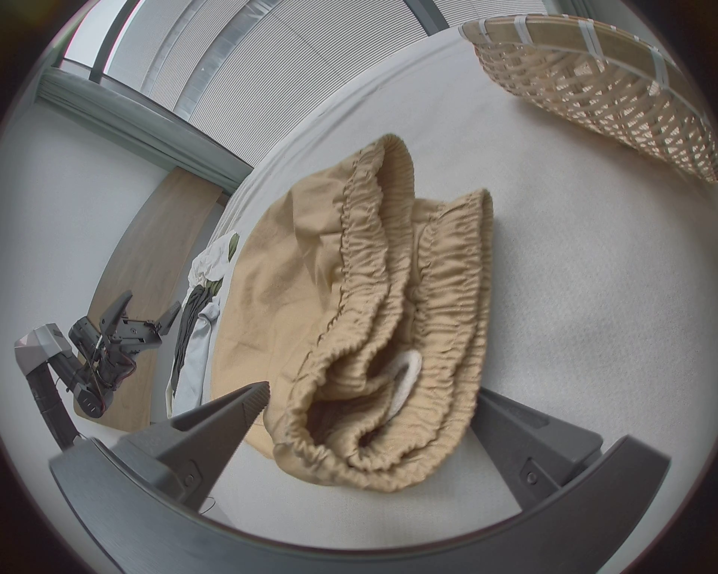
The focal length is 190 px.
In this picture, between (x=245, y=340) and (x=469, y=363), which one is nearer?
(x=469, y=363)

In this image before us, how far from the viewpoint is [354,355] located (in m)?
0.066

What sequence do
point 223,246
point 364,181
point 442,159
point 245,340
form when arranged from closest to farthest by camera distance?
1. point 364,181
2. point 442,159
3. point 245,340
4. point 223,246

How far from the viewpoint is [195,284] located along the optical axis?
498 millimetres

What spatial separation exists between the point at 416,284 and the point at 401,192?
51 mm

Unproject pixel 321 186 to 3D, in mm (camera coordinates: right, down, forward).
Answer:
(-25, -68, 120)

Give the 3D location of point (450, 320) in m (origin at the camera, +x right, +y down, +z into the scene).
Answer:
(0.035, 0.012, 0.068)

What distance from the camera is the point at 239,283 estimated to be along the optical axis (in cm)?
18.0

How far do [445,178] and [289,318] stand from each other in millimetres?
154

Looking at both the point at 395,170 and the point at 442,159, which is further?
the point at 442,159

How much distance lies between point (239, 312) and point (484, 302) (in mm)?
189

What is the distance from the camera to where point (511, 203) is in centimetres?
8.4

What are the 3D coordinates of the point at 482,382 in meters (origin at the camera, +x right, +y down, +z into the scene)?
(0.054, 0.041, 0.070)

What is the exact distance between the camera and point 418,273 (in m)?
0.078

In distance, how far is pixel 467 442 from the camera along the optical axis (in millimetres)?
63

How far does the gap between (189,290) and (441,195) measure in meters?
0.751

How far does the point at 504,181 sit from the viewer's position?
8.8 cm

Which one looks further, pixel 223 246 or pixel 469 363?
pixel 223 246

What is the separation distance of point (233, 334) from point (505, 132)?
0.906 feet

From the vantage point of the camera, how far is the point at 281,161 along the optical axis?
19.11 inches

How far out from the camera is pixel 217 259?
1.510ft

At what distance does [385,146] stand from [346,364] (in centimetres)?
10.4

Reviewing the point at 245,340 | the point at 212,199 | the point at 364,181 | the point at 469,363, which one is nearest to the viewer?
the point at 469,363
